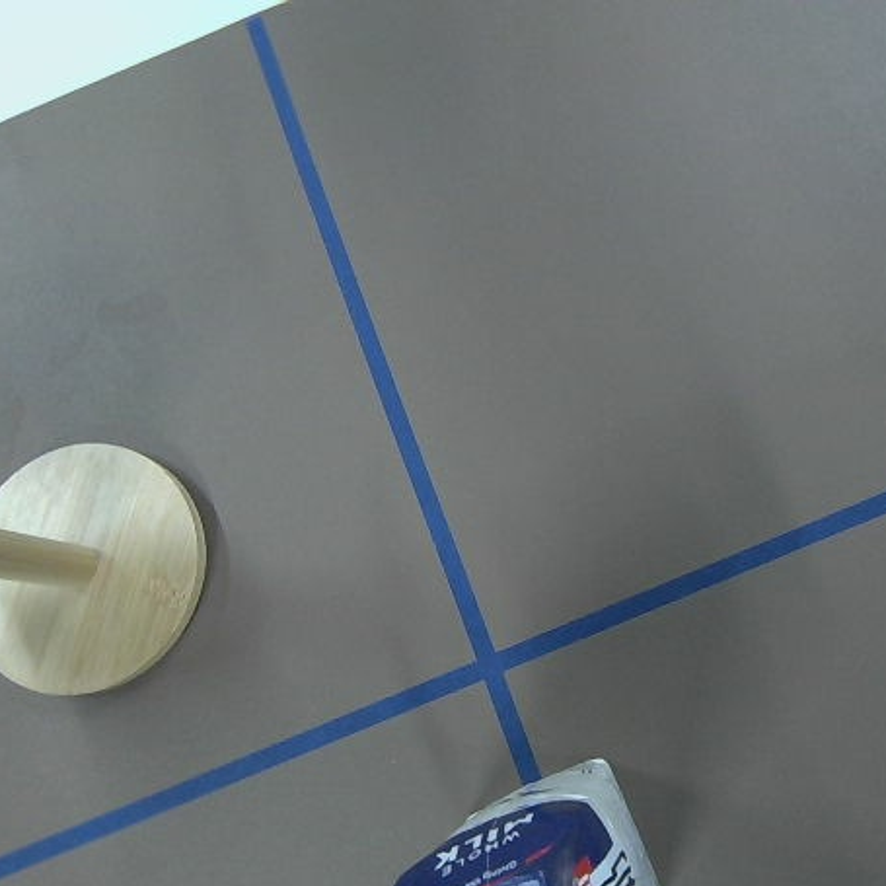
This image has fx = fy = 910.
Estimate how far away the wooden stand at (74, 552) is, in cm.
48.6
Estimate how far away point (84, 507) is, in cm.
46.4
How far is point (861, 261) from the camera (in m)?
0.471
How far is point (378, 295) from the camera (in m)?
0.489
